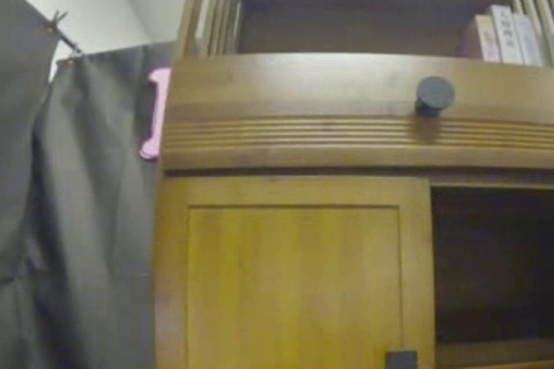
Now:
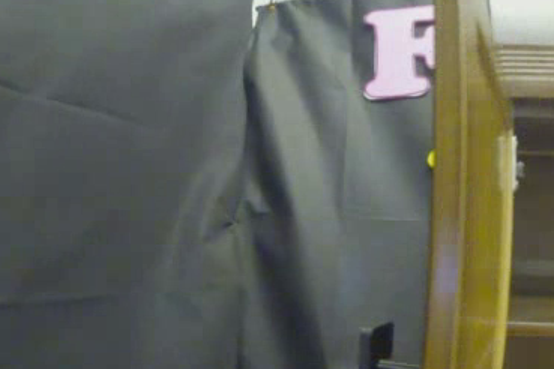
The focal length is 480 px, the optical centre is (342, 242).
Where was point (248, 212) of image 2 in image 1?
[28, 268]
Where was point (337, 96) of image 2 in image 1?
[115, 155]
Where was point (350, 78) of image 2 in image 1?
[129, 137]
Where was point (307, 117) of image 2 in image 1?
[81, 174]
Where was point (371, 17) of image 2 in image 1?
[155, 74]
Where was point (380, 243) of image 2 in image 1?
[144, 295]
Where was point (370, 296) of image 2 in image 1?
[137, 346]
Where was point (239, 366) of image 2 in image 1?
out of view
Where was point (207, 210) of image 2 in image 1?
out of view
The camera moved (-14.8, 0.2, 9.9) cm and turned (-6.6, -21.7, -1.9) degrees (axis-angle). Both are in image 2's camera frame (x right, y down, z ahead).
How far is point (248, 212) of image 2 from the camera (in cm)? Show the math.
Same point in image 1: (28, 268)
Lens distortion: too large to triangulate
Estimated depth ≈ 130.5 cm
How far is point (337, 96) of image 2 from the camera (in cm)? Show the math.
Same point in image 1: (115, 155)
Lens distortion: too large to triangulate
Estimated depth ≈ 132.8 cm
